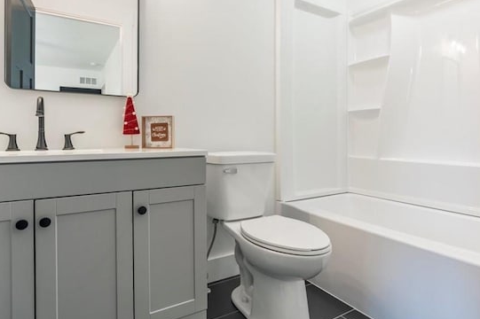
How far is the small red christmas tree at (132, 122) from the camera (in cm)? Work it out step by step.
Edge pixels: (131, 96), (131, 149)
Physical size ≈ 28.0 cm
Size in the image = 149 - 96 = 53 px
Focal length ≈ 310 px
Depth = focal length * physical size / size in the image = 310 * 28.0 / 53 = 163.8 cm
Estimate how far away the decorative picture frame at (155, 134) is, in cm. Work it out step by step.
Edge pixels: (157, 115), (157, 148)
Physical size ≈ 17.5 cm
Size in the image = 148 - 115 = 33 px
Depth = focal length * physical size / size in the image = 310 * 17.5 / 33 = 164.4 cm
